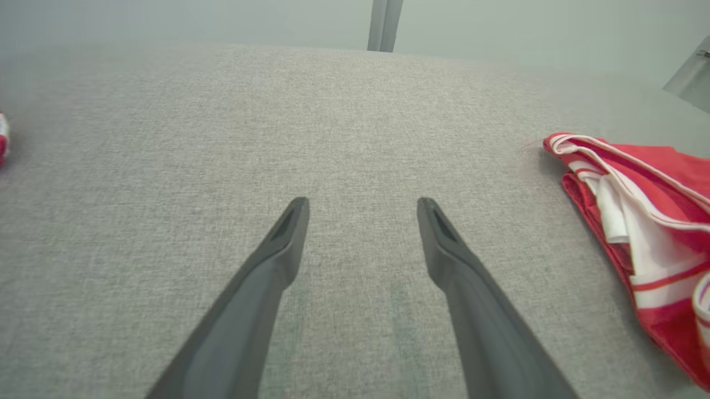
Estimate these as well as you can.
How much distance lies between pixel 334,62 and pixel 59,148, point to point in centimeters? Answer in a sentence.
In the real scene, pixel 334,62 and pixel 59,148 are separated by 25.5 centimetres, point to point.
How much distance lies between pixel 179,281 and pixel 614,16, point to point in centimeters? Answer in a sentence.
In the real scene, pixel 179,281 and pixel 614,16 are separated by 108.8 centimetres, point to point.
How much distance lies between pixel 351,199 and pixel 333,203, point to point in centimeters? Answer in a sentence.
In the real scene, pixel 351,199 and pixel 333,203 are separated by 1.2 centimetres, point to point.
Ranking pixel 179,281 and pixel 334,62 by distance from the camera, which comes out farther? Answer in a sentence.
Between pixel 179,281 and pixel 334,62, the one lying at greater depth is pixel 334,62.
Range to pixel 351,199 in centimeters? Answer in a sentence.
The camera sees pixel 351,199 at a depth of 16.6 centimetres.
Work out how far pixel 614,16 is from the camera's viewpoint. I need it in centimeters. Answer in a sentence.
The distance between the lens and pixel 614,16 is 68.0 centimetres.
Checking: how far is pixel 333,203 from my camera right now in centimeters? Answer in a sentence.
The camera is separated from pixel 333,203 by 16.3 centimetres.
